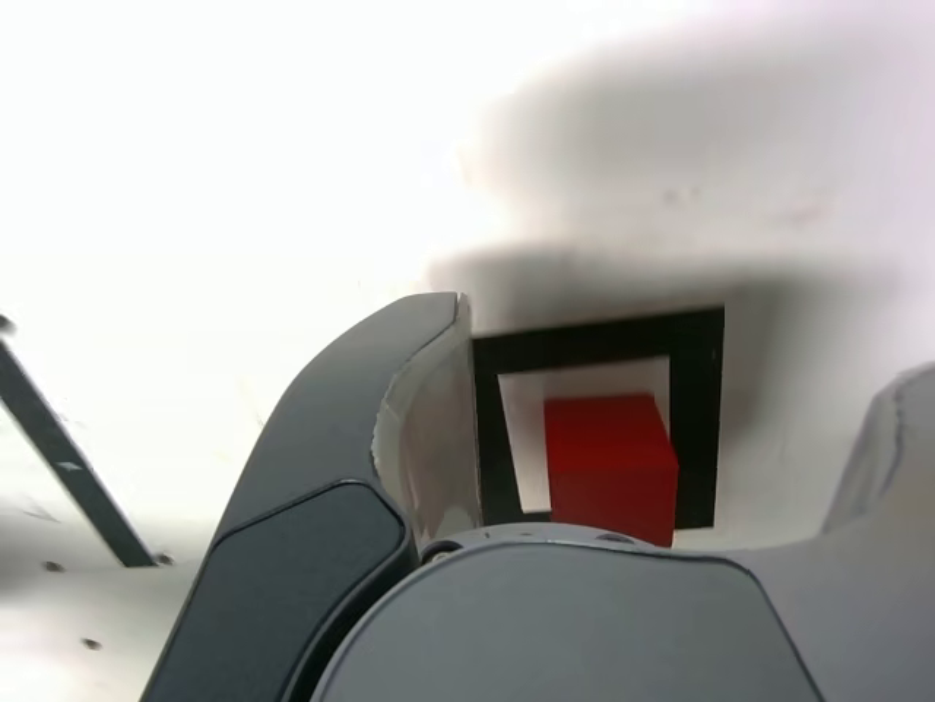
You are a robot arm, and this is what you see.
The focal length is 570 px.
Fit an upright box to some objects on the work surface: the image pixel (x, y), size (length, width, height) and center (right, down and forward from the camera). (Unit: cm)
- red cube: [612, 464]; [3.9, 3.1, 4.3]; [4.8, 4.0, 20.1] cm

